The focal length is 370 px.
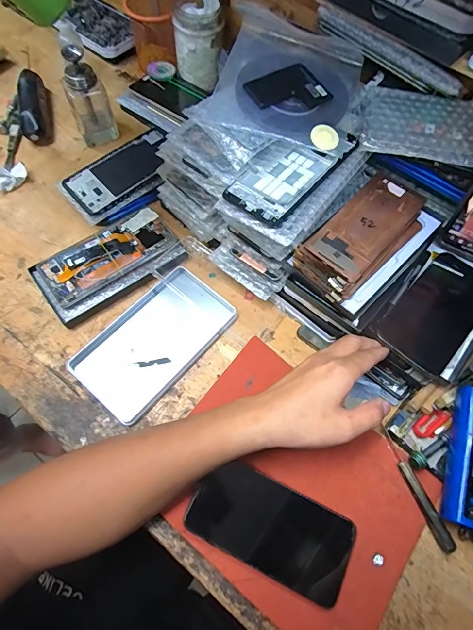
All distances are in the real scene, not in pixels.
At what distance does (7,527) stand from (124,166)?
44.8 cm

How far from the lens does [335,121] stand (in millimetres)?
398

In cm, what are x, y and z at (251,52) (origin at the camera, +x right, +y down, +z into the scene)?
(1.7, -29.6, 41.4)

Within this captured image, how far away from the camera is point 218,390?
410 millimetres

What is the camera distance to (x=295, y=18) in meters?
0.490

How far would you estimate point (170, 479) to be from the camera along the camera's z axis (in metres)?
0.315

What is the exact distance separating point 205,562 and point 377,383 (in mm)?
259

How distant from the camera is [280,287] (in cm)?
42.6

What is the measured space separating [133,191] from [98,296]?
15.9cm

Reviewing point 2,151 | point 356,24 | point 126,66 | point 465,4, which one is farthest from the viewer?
point 126,66

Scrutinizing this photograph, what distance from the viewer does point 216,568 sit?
33.9 cm

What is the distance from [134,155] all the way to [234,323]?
0.289m

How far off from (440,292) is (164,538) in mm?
464

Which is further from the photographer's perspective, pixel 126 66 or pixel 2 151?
pixel 126 66

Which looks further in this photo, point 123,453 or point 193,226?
point 193,226

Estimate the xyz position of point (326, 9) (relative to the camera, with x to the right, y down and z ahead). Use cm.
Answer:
(9.5, -32.6, 39.2)

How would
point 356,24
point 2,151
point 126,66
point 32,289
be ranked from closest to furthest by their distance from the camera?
point 356,24, point 32,289, point 2,151, point 126,66

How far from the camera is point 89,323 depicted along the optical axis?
0.439m

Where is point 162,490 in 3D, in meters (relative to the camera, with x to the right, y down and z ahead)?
(-0.064, 0.151, 0.316)

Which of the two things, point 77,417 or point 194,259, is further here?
point 194,259

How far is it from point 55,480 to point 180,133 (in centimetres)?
35.9

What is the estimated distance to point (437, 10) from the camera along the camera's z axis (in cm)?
33.7

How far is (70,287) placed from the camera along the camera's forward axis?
436mm
